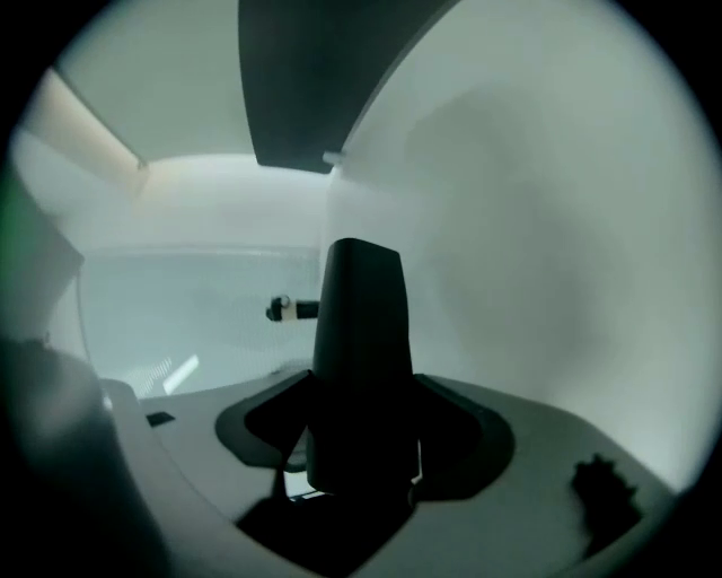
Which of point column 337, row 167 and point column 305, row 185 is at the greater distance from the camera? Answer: Point column 305, row 185
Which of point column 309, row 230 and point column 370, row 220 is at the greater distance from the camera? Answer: Point column 309, row 230
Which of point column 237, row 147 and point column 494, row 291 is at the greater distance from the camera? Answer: Point column 237, row 147
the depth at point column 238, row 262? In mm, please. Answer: 654 millimetres
